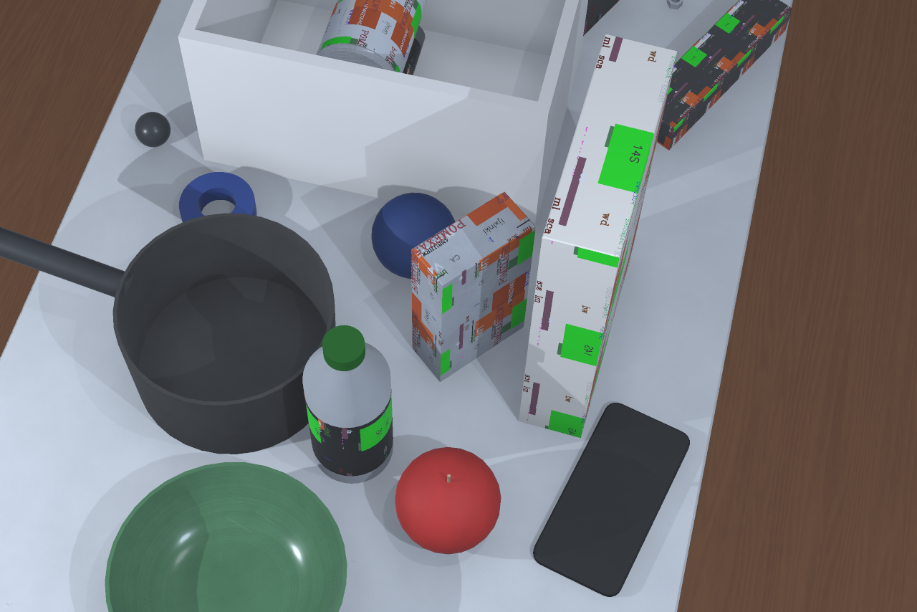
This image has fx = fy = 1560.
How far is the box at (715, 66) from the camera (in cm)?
141.8
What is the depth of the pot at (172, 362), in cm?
123.0
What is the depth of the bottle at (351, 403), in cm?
115.1
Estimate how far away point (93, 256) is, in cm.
132.9
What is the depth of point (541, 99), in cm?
121.0
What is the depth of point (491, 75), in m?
1.429
